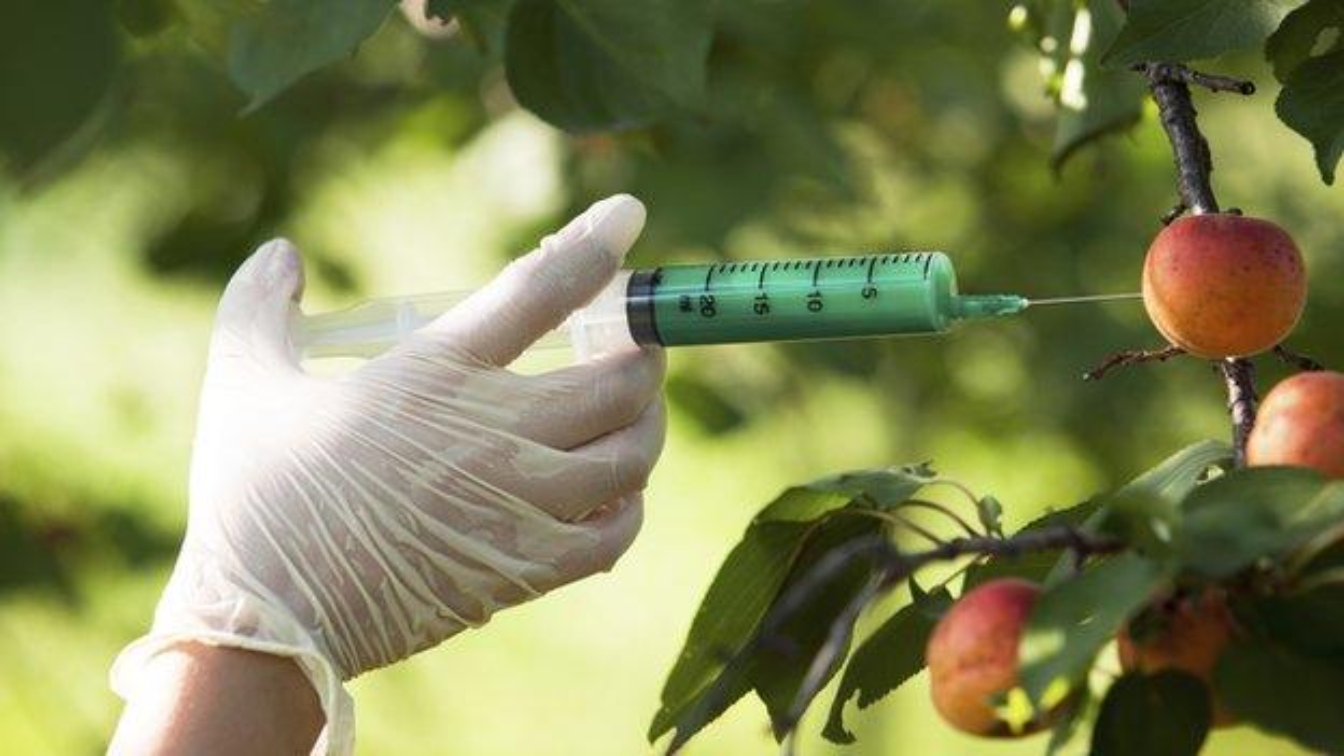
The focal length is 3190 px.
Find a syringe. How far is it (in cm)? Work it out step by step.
Pixel: (716, 304)
Endpoints: (296, 337), (1129, 298)
Apparent span = √((1129 - 296)² + (337 - 298)²) = 834 px
Real span ≈ 23.6 cm
Depth = focal length × real span / apparent span = 3190 × 23.6 / 834 = 90.3 cm
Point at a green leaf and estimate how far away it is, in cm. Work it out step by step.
Pixel: (765, 582)
Endpoints: (649, 737), (869, 470)
Apparent span = √((869 - 649)² + (737 - 470)²) = 346 px
Real span ≈ 8.4 cm
Depth = focal length × real span / apparent span = 3190 × 8.4 / 346 = 77.4 cm
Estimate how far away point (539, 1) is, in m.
0.96
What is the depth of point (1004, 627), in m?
0.65
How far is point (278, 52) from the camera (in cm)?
91.7
